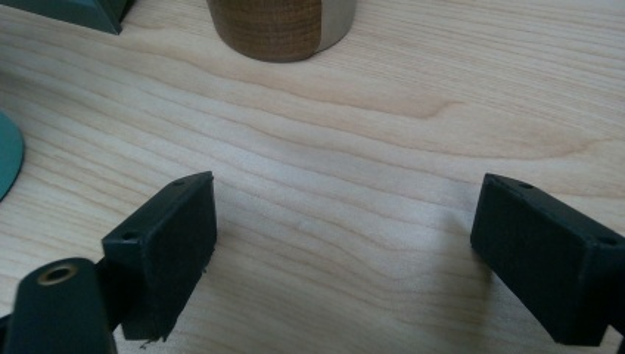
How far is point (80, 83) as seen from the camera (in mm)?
133

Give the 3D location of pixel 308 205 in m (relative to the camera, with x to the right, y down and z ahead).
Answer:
(-0.001, 0.009, 0.107)

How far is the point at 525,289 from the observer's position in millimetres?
71

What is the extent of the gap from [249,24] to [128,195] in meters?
0.076

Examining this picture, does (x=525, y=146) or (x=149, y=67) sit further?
(x=149, y=67)

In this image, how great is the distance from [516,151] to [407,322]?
0.242 ft

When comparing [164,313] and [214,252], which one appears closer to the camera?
[164,313]

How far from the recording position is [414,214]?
0.105 meters

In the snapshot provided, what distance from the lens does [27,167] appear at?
0.115 m

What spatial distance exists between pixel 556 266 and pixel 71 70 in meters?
0.180

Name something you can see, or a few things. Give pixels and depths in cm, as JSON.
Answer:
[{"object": "brown-based cup", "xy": [276, 24], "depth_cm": 11.8}]

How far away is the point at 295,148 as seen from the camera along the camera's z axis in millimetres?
117

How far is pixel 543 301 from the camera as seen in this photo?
0.066 m

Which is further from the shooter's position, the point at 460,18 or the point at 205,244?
the point at 460,18

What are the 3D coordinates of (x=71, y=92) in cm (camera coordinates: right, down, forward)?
(-9.9, -3.5, 13.0)

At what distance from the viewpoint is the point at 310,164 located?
11.4 centimetres

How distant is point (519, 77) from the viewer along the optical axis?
132 mm

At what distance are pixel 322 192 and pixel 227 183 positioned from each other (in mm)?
33
